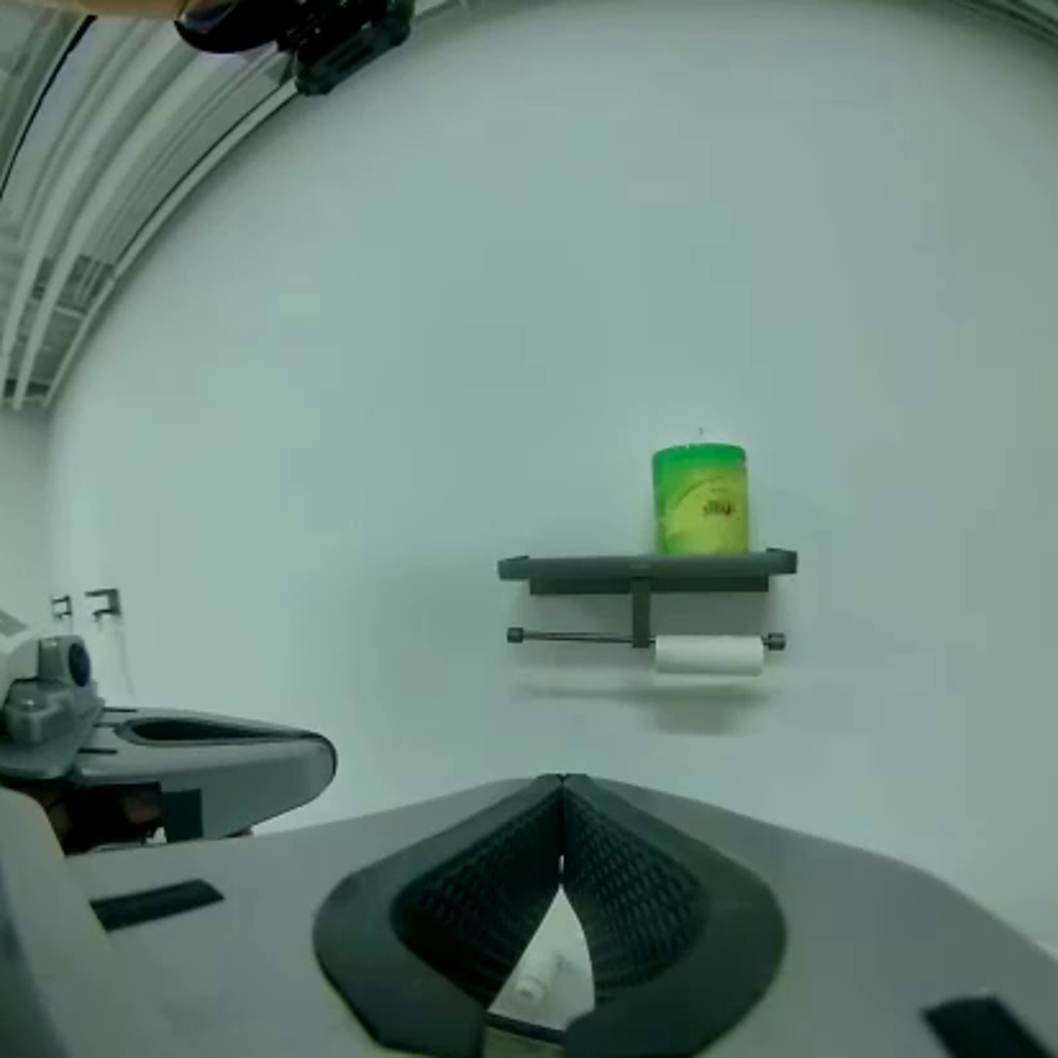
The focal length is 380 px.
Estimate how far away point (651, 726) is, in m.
0.454
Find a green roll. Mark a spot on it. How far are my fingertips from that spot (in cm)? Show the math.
Where the fingertips would meet: at (540, 751), depth ≈ 10.7 cm
Green roll: at (700, 498), depth ≈ 33.7 cm
Ahead = object depth - fingertip depth = 33.7 - 10.7 = 23.0 cm
Right of the fingertips ≈ 13.1 cm
Down from the fingertips ≈ -11.9 cm
Total distance = √(ahead² + right² + down²) = √(23.0² + 13.1² + (-11.9)²) = 29.0 cm
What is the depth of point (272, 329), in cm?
59.9
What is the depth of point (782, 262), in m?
0.371
